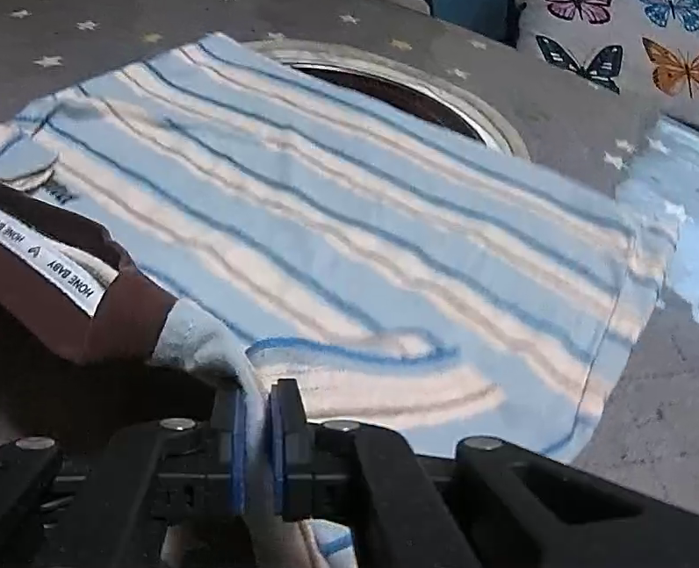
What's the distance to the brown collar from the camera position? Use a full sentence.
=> The camera is separated from the brown collar by 18.1 cm.
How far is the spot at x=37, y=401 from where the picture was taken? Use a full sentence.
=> As far as I can tell, the spot at x=37, y=401 is 24.3 cm from the camera.
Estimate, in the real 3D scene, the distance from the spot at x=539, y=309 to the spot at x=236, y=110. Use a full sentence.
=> A string stretched from the spot at x=539, y=309 to the spot at x=236, y=110 would measure 26.3 cm.
